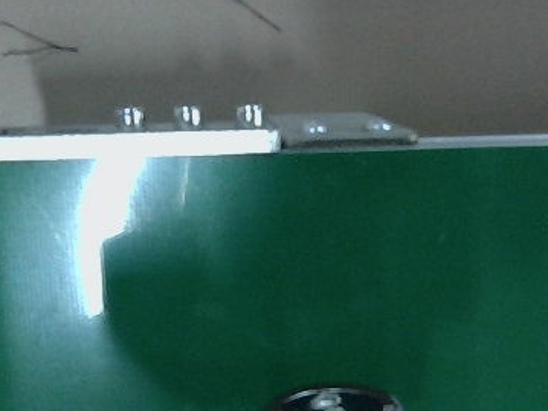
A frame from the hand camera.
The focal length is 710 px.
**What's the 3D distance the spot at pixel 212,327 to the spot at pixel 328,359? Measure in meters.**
~0.031 metres

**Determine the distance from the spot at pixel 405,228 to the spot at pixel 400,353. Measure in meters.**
~0.033 metres

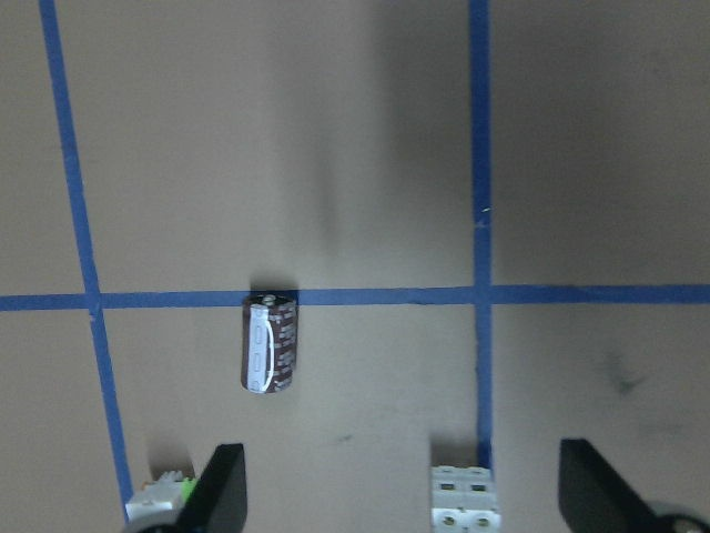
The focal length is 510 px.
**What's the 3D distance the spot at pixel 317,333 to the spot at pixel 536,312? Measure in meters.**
~0.130 metres

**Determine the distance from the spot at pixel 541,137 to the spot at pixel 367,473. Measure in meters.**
~0.230 metres

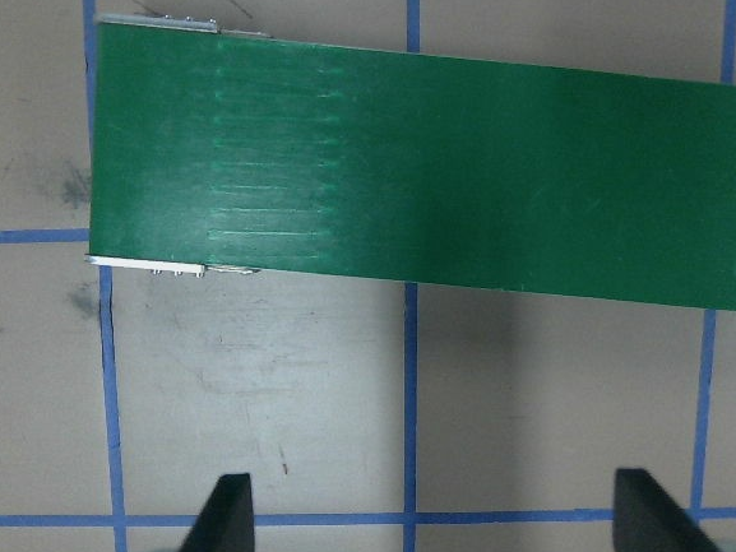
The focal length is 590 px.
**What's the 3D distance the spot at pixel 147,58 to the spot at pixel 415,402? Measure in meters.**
~0.321 metres

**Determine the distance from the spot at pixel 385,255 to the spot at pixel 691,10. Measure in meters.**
~0.307 metres

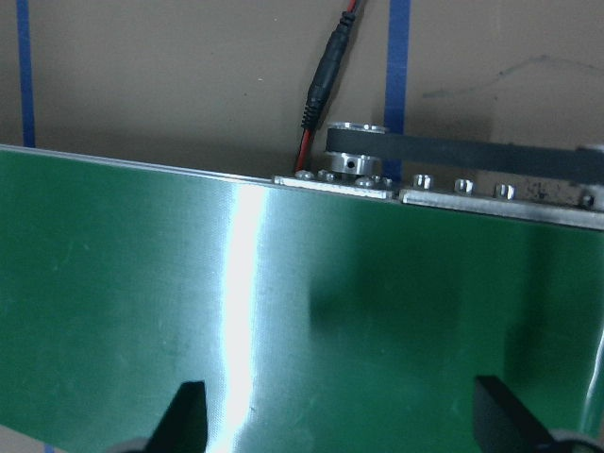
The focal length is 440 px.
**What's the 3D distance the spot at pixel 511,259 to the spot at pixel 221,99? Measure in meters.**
~0.177 metres

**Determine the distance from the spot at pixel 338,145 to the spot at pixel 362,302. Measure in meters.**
~0.069 metres

